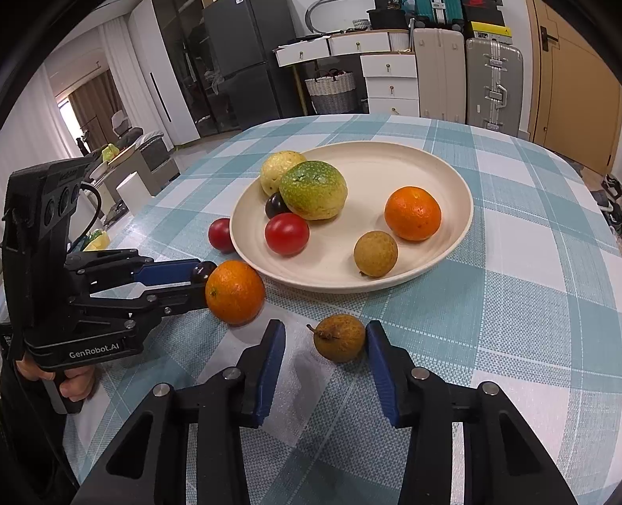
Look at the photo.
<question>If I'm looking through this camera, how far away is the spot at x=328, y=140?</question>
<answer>34.4 cm.</answer>
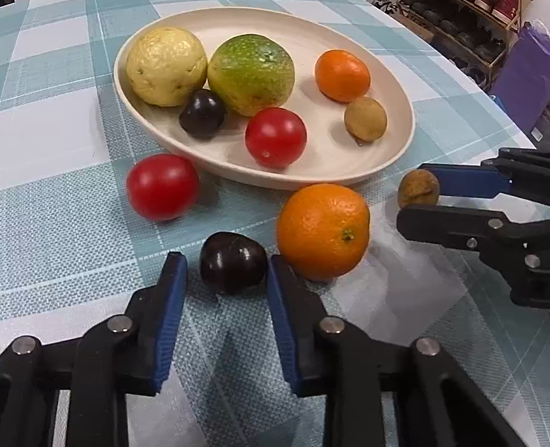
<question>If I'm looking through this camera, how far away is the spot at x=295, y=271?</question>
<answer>13.1 cm.</answer>
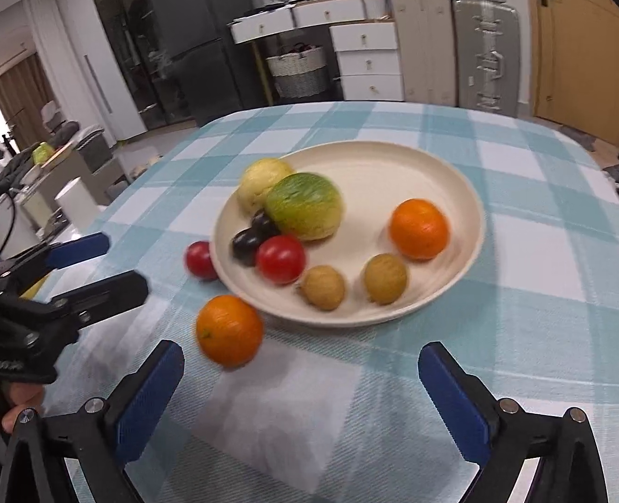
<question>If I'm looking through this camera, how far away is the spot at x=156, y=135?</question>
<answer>240.0 cm.</answer>
